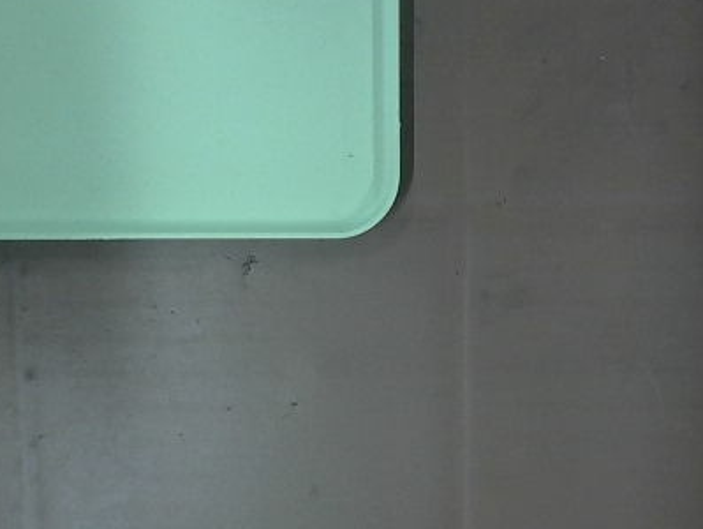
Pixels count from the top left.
From the viewpoint of this photo, pixel (x=633, y=134) is four hundred thirty-three millimetres away.
From the viewpoint of this photo, pixel (x=342, y=136) is four hundred forty-three millimetres away.
From the viewpoint of this photo, pixel (x=497, y=240) is four hundred forty-two millimetres away.
From the viewpoint of this photo, pixel (x=236, y=18) is four hundred forty-three millimetres away.
